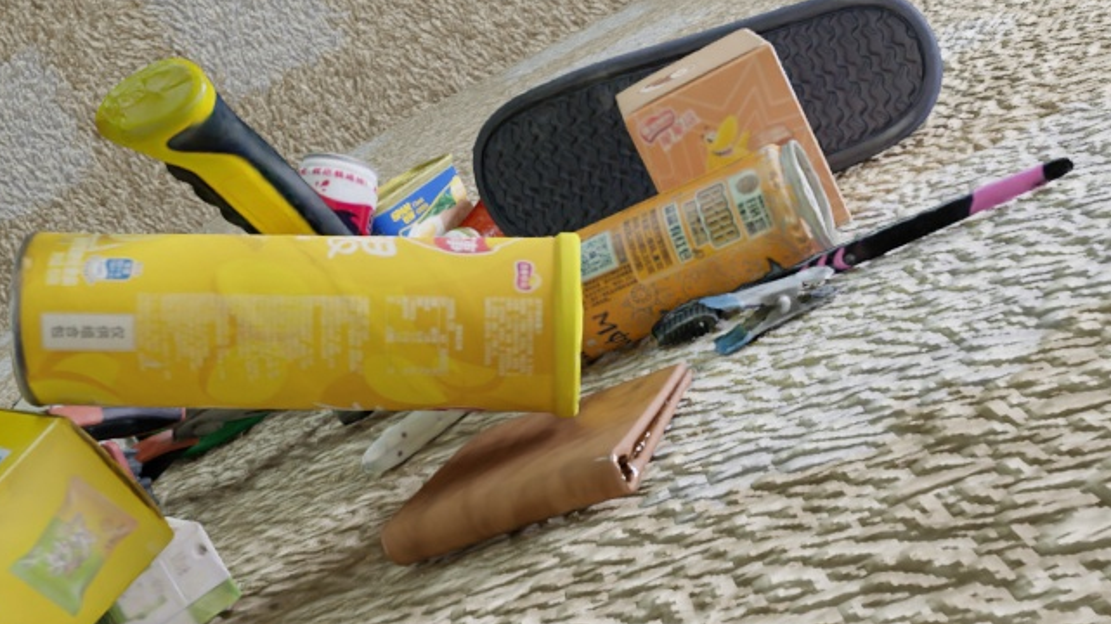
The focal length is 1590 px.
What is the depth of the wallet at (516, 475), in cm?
61.7
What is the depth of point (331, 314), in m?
0.578
